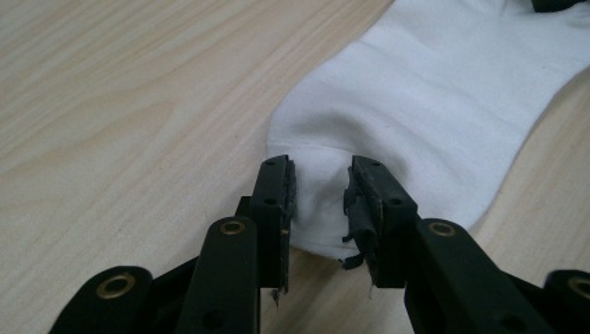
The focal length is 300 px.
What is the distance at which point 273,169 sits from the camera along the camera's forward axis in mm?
90

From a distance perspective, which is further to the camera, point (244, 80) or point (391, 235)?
point (244, 80)

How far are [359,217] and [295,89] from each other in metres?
0.062

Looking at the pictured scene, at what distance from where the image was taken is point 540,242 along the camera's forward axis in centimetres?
11.5

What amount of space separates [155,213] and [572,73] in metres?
0.187

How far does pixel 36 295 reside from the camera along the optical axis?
10.3cm

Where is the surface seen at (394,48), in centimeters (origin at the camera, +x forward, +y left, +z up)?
(13.5, -4.5, 5.4)

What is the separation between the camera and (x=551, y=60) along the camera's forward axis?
13.4 centimetres

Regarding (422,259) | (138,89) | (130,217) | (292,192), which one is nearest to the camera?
(422,259)

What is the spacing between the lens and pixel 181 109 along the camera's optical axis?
5.21 inches

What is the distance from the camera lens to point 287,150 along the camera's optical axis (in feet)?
0.343

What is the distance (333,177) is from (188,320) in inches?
2.41

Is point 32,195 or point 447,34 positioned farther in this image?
point 447,34

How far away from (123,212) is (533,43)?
19.2cm

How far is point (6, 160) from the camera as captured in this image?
121 millimetres

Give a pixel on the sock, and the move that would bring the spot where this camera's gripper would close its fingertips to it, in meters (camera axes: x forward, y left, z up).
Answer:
(430, 105), offset (0.006, -0.044, 0.032)

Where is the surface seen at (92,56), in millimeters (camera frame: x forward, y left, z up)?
(142, 96, 53)

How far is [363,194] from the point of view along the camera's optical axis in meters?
0.086
